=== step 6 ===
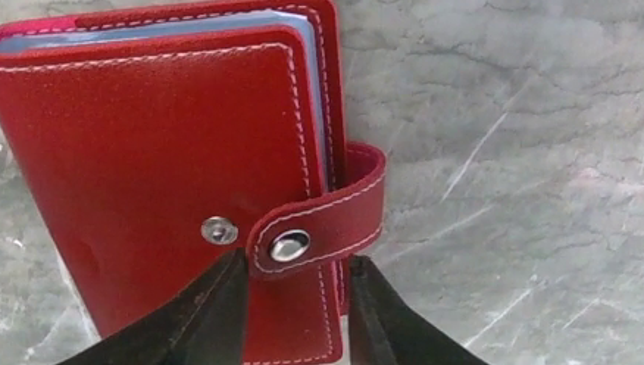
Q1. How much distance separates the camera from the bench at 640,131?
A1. Close to 0.172 meters.

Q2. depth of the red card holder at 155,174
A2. The red card holder at 155,174 sits about 0.147 meters away.

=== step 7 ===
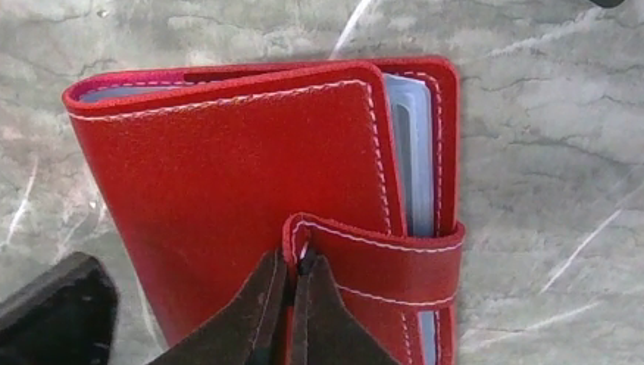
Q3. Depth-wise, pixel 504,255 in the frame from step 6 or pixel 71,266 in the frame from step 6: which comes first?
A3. The closer one is pixel 71,266 in the frame from step 6.

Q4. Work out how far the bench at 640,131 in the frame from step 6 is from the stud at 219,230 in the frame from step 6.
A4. Roughly 0.115 meters.

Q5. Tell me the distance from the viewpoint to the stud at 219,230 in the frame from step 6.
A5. Estimated at 0.157 meters.

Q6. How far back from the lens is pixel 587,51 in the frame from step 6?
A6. Roughly 0.157 meters.

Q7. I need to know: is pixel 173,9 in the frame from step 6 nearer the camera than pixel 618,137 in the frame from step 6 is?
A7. yep

